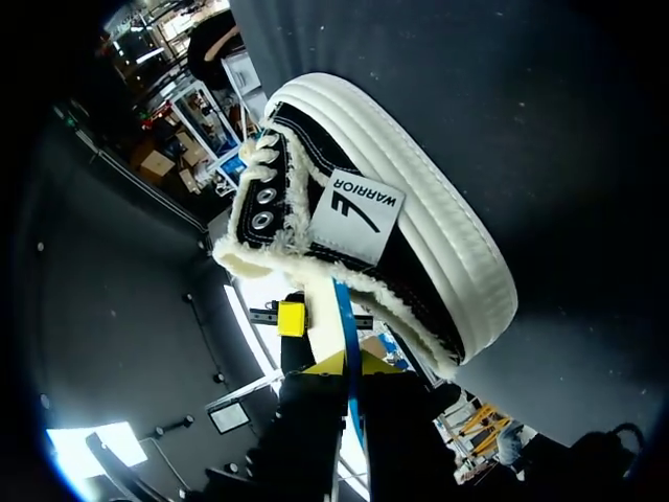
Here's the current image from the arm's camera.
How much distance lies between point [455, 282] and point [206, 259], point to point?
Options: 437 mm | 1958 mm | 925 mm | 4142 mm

4142 mm

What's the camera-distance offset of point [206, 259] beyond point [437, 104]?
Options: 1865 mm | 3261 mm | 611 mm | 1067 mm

3261 mm

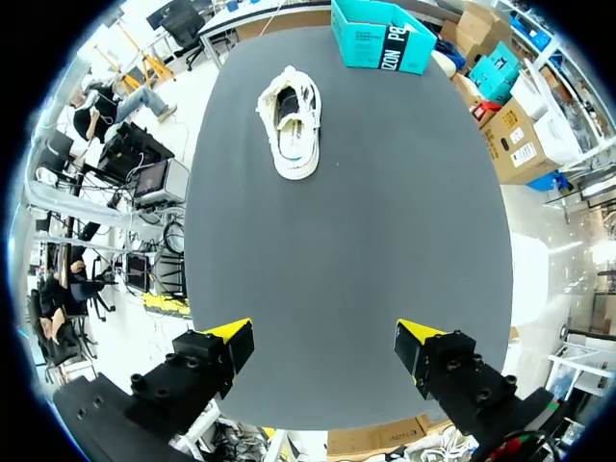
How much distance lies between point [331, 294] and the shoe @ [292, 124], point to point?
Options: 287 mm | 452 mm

287 mm

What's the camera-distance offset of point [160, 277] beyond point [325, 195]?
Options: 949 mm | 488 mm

488 mm

